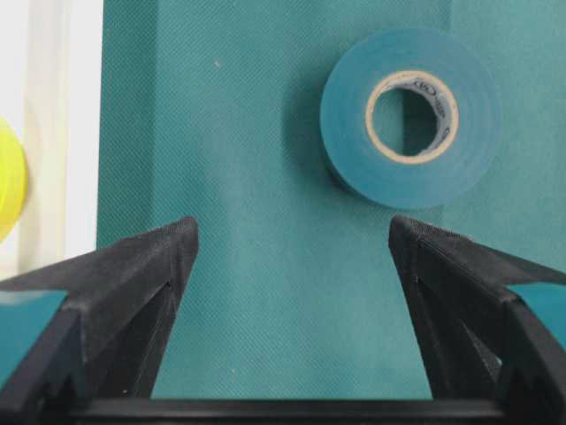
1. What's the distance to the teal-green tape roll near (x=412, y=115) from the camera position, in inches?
The depth is 9.3 in.
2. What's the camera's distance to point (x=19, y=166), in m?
Looks like 0.214 m.
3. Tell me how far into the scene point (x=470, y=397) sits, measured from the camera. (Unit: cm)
Depth: 11.9 cm.
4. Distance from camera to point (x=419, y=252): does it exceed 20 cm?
No
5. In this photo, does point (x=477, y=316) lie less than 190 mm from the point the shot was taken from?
Yes
